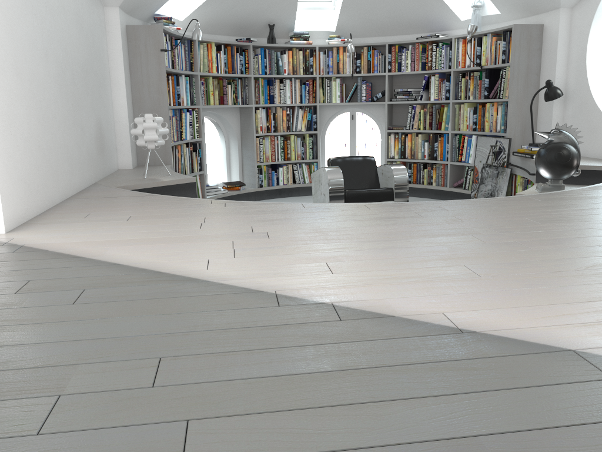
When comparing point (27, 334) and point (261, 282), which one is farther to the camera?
point (261, 282)

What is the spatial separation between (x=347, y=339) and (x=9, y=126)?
84.9 inches

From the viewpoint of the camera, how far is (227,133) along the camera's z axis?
23.6 ft

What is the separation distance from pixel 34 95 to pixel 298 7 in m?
4.86

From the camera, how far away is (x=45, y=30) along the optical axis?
124 inches

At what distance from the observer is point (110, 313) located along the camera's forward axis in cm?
148

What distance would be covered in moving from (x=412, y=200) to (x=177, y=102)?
3217mm

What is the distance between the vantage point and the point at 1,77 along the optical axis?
2514 millimetres

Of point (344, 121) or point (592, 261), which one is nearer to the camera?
point (592, 261)

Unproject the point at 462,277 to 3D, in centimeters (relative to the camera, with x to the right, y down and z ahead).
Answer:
(53, 22, 171)

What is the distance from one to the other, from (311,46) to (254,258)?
556cm

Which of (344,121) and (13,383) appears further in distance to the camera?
(344,121)

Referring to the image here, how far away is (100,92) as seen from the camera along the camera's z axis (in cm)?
443

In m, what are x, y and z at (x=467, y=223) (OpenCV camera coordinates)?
(0.79, 0.06, 2.48)

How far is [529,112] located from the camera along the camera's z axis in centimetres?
575

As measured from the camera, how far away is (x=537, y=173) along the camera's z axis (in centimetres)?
472

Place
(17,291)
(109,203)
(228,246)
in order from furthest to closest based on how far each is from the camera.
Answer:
(109,203)
(228,246)
(17,291)

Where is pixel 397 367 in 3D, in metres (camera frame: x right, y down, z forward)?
(0.21, 0.34, 1.14)

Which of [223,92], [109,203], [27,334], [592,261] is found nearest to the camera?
[27,334]

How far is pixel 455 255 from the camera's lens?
197 cm

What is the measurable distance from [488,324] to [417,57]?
5966 millimetres

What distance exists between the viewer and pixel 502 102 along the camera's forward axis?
588 cm

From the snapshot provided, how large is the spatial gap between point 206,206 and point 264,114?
4108 millimetres
